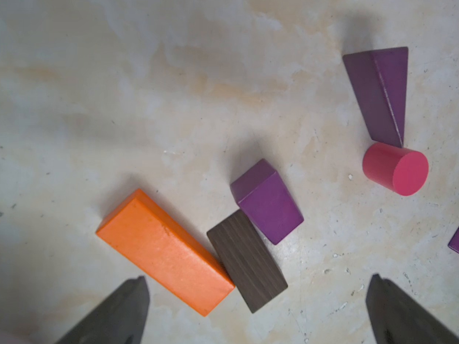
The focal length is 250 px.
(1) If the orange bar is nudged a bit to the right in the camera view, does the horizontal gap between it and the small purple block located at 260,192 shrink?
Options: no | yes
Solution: yes
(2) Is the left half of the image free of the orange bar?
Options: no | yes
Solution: no
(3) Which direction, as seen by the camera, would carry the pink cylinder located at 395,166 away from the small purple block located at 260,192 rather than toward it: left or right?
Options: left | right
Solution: right
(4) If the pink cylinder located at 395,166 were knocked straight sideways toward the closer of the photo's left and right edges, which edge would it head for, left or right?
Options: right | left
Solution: right
